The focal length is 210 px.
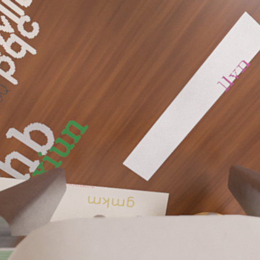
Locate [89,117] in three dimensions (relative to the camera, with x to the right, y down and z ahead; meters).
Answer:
(-0.025, -0.008, 0.130)

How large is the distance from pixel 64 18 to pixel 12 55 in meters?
0.036

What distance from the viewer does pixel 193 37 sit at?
0.381 ft

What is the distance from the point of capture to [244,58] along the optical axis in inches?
4.64

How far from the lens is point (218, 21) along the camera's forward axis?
0.373 ft

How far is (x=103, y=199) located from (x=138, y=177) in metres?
0.029

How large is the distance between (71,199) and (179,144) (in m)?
0.082

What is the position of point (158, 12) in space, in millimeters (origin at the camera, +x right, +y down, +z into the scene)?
(15, -64, 114)

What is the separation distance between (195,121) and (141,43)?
0.185 ft

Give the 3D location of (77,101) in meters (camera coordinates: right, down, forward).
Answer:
(-0.031, -0.017, 0.128)

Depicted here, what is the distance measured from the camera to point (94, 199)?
14.4cm

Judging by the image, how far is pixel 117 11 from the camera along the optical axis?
4.51 inches

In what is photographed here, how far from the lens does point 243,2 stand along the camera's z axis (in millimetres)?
111

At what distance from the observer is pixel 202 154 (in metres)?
0.134

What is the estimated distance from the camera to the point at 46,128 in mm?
133

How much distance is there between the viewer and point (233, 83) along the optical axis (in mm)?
122
